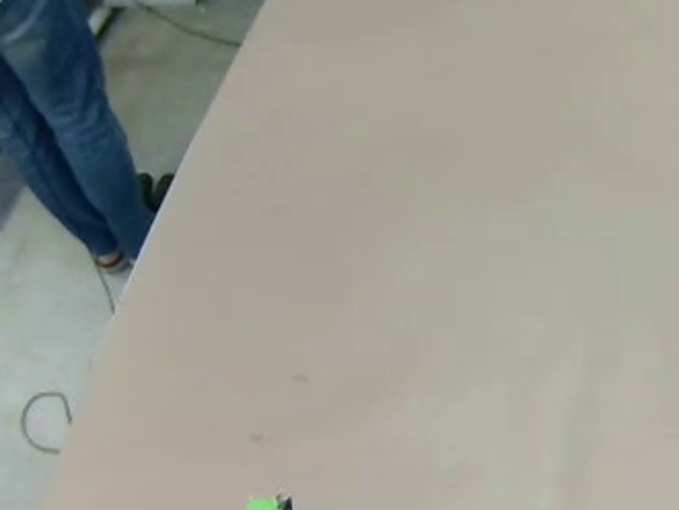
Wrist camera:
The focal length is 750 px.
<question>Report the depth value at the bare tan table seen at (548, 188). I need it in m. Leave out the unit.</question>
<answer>0.63</answer>
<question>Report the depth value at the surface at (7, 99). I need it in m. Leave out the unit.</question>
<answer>1.34</answer>
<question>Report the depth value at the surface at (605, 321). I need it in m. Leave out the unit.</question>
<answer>0.56</answer>
